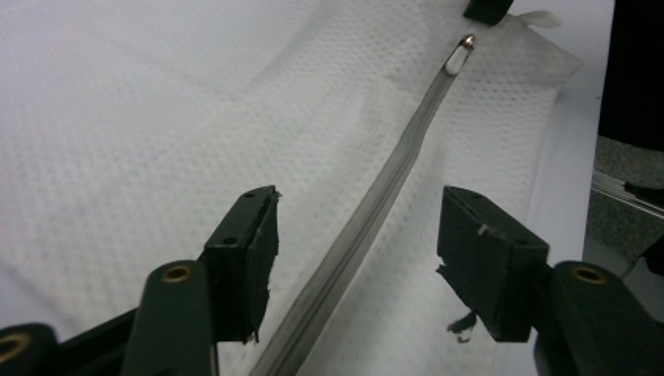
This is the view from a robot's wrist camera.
I wonder if the spot at pixel column 196, row 60 is further away from the camera than the zipper near column 376, row 212. Write 1 for yes and 0 for no.
Answer:
1
which is nearer, the spot at pixel column 22, row 270 or the spot at pixel column 533, row 296
Answer:
The spot at pixel column 533, row 296, I think.
Is the distance from the camera to the spot at pixel column 229, row 326 smaller than the distance from the camera to the spot at pixel column 39, row 281? Write 1 for yes and 0 for no.
Answer:
1
Is the spot at pixel column 337, row 337 in excess of 10 in from the lens? Write 1 for yes and 0 for no.
Answer:
0
